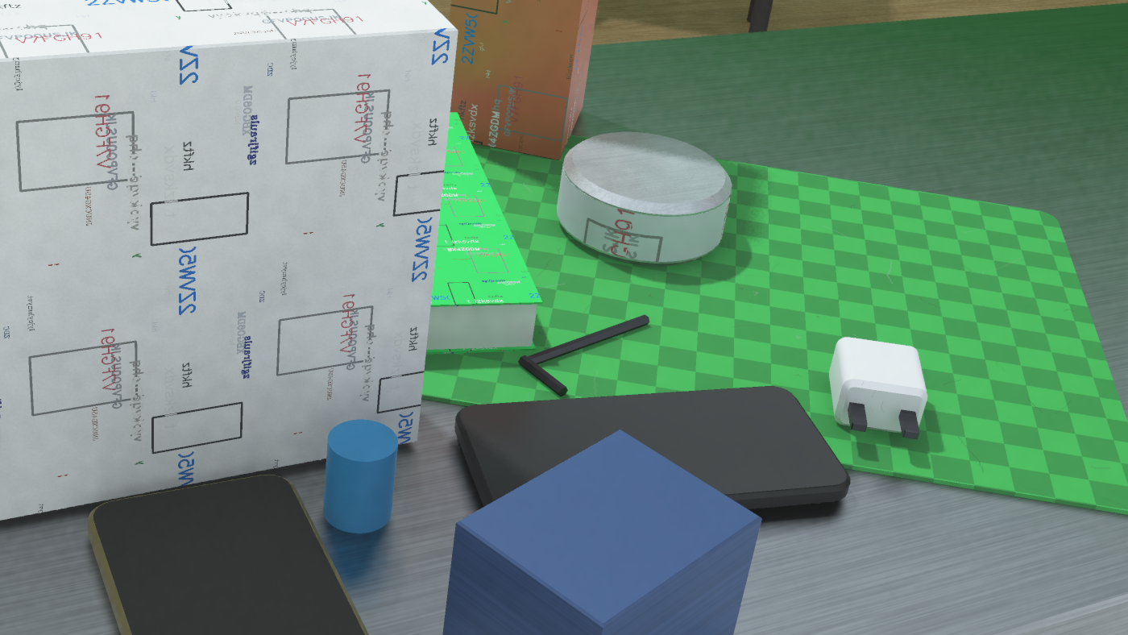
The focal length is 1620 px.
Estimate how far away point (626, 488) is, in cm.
54.5
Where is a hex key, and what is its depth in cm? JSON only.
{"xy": [573, 346], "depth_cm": 71.5}
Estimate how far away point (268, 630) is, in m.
0.538
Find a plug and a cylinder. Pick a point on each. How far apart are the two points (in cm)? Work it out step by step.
Plug: pixel (877, 386), depth ≈ 68.3 cm
Cylinder: pixel (359, 475), depth ≈ 58.4 cm
Gap in the image plane ≈ 20.8 cm
Depth gap = 68.3 - 58.4 = 9.9 cm
Total distance = √(gap in the image plane² + depth gap²) = √(20.8² + 9.9²) = 23.0 cm
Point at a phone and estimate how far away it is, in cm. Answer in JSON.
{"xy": [684, 427], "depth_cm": 66.5}
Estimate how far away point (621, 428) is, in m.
0.659
